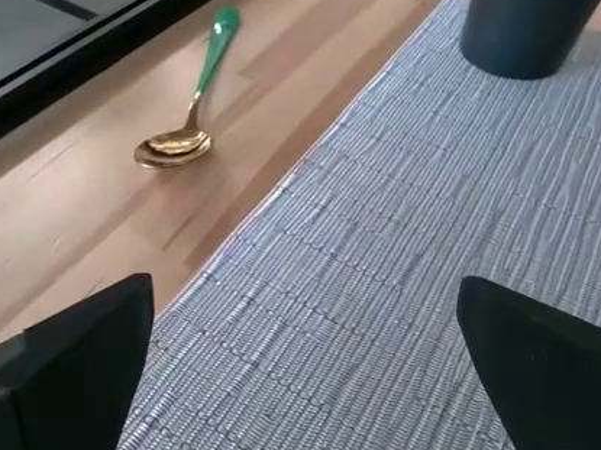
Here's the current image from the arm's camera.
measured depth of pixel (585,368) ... 7.4 cm
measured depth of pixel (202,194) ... 21.6 cm
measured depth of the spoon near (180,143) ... 22.6 cm
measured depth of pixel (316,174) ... 22.5 cm
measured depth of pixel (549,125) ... 24.9 cm
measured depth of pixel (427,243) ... 20.1 cm
